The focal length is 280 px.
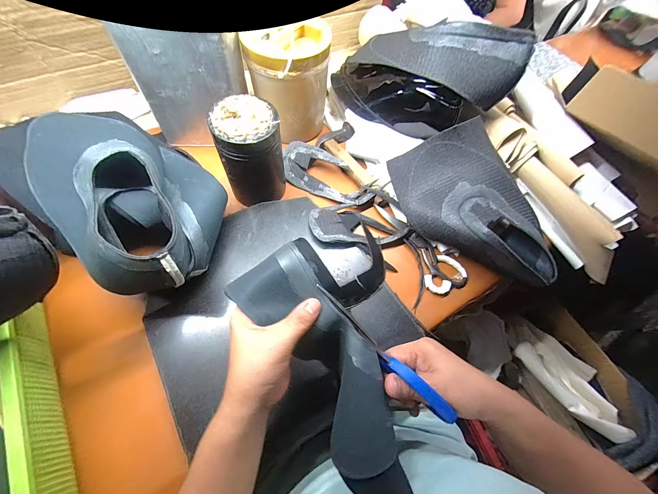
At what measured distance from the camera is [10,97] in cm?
45.5

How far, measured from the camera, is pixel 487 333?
649 millimetres

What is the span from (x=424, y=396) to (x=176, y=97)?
1.746 feet

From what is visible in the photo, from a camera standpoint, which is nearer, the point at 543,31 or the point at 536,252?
the point at 536,252

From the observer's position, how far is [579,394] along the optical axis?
0.64m

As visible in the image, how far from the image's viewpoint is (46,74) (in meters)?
0.45

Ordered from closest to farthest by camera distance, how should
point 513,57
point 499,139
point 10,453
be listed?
point 10,453 → point 513,57 → point 499,139

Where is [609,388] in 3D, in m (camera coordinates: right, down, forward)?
(0.657, 0.333, 0.649)

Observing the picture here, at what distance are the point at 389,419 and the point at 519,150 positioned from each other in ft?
1.49

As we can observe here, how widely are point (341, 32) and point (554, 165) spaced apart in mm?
528

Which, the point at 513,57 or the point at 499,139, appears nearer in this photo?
the point at 513,57

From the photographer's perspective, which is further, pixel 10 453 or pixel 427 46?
pixel 427 46

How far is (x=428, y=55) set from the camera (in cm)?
41.3

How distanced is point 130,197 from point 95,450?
0.31 m

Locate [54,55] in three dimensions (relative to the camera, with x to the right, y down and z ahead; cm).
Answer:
(-43.2, -30.0, 43.5)

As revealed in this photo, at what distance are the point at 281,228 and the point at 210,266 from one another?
118mm

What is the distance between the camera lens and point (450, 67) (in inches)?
15.98

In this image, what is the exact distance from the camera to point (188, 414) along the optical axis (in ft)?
1.07

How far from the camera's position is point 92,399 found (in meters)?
0.35

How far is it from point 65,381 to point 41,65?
18.83 inches

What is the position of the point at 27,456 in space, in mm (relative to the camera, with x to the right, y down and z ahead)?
(-260, 180, 238)

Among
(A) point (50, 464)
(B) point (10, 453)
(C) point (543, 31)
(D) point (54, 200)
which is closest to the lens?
(B) point (10, 453)

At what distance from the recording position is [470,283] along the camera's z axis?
43.5 cm
